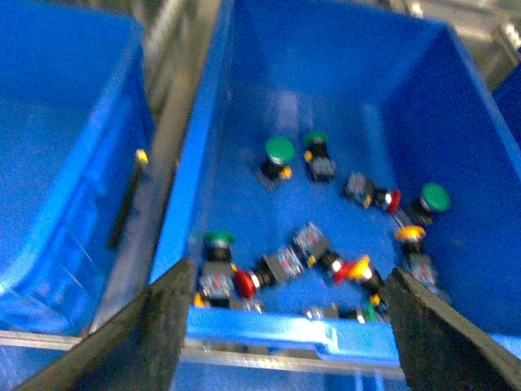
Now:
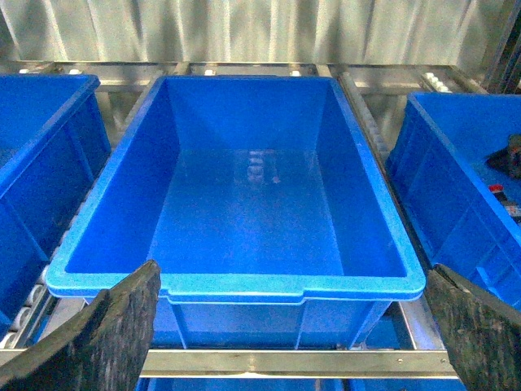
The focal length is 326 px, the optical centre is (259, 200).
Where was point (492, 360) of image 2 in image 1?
on the gripper
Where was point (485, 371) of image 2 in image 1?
on the gripper
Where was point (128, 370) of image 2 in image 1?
on the gripper
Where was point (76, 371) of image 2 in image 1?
on the gripper
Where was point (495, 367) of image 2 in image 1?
on the gripper
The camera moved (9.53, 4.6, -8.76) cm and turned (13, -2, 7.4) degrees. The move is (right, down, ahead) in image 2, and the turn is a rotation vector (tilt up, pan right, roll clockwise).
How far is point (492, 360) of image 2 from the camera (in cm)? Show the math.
Match in image 1: it moves with the camera, so can't triangulate
Depth ≈ 7.3 cm
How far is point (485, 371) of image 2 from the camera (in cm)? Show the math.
Match in image 1: it moves with the camera, so can't triangulate
Depth ≈ 7.6 cm
